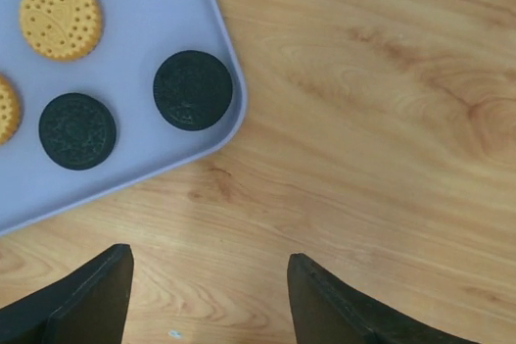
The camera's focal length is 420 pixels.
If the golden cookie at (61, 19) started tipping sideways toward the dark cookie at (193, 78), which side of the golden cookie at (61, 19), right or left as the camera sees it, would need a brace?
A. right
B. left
A
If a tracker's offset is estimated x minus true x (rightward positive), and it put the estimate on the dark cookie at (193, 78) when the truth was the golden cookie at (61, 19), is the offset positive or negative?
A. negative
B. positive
B
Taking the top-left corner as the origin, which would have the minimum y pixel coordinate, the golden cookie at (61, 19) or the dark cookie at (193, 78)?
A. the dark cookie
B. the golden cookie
B
